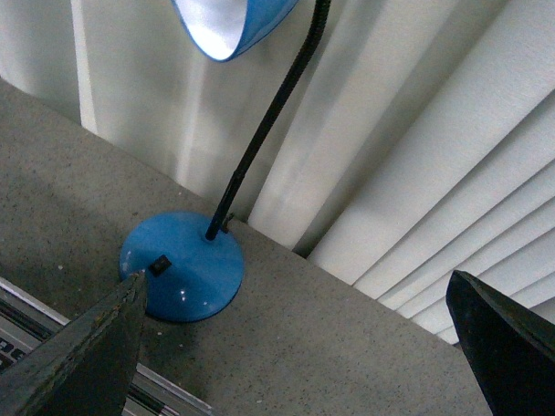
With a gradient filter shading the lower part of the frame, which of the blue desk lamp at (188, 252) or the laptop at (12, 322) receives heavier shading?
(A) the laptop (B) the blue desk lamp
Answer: (A) the laptop
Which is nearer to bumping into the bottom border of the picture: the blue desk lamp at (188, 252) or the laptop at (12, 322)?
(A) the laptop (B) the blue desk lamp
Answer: (A) the laptop
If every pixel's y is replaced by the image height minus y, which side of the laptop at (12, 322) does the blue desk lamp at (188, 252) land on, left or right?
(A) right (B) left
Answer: (A) right
